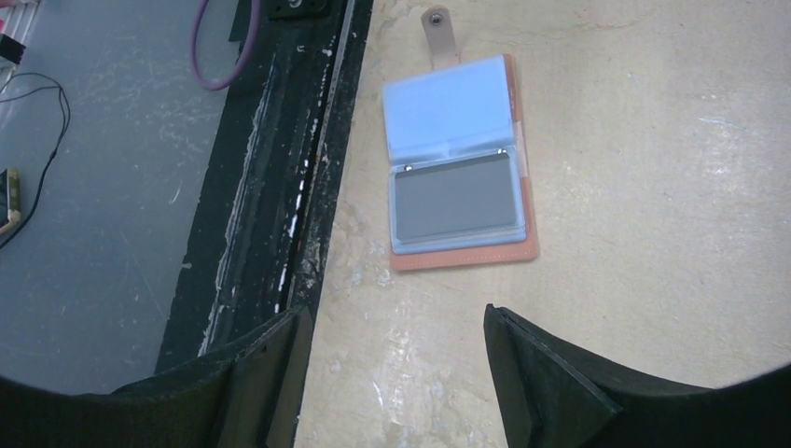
Input: Reading the image line by line, starting at the top like a page of text, which of the light blue card seen at (x=447, y=105) or the dark grey card seen at (x=454, y=200) comes later? Format: JSON
Output: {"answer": "the dark grey card"}
Input: To bring the dark grey card seen at (x=454, y=200) within the gripper's grasp, should the gripper travel toward the camera image's left side? Format: JSON
Output: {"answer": "no"}
